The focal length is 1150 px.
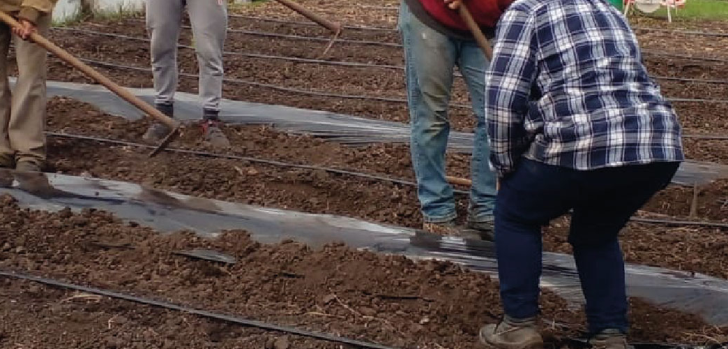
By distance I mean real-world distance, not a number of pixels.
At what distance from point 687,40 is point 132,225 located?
6289mm

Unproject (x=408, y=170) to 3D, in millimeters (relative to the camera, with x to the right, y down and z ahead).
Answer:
(204, -21, 5344)

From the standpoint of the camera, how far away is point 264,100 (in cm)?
673

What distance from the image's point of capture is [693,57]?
330 inches

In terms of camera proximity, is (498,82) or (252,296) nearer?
(498,82)

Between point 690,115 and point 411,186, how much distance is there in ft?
8.23

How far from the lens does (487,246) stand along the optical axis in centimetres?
410

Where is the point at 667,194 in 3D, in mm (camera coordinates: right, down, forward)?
(1355, 84, 5206)

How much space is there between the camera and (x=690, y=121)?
6695 millimetres

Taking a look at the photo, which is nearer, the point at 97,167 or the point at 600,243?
the point at 600,243

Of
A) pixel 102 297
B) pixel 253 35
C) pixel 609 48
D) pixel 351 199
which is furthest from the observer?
pixel 253 35

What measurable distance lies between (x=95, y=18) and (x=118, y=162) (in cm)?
451

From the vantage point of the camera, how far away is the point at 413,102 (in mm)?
4285

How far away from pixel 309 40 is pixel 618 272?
18.5 ft

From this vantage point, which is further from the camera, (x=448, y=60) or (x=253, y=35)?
(x=253, y=35)

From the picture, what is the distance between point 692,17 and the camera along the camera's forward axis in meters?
10.7

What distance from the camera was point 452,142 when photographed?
579cm

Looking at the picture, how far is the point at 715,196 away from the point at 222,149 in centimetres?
227

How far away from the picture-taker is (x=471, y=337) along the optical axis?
3.64 metres

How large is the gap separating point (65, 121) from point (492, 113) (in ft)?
11.3

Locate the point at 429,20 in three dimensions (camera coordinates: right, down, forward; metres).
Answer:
(0.24, -0.56, 4.15)

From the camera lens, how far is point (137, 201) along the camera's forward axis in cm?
451

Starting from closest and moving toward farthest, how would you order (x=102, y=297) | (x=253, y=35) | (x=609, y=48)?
(x=609, y=48), (x=102, y=297), (x=253, y=35)
